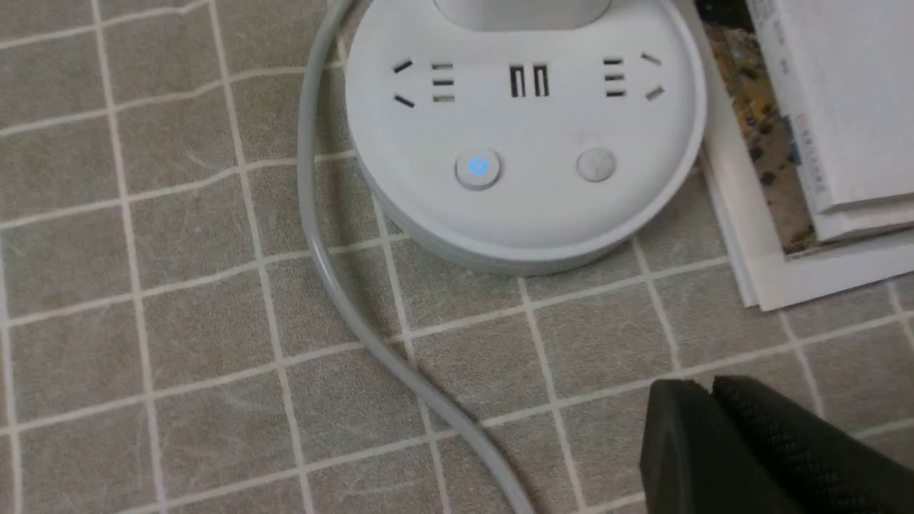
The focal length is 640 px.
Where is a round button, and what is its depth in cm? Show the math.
Pixel: (477, 170)
Edges: (455, 169), (499, 169)
Apparent span = 499 − 455 = 44 px
True span ≈ 1.5 cm
Depth = focal length × true span ÷ apparent span = 640 × 1.5 ÷ 44 = 21.8 cm
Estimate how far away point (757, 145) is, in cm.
25.7
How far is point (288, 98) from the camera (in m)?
0.26
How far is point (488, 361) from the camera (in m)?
0.24
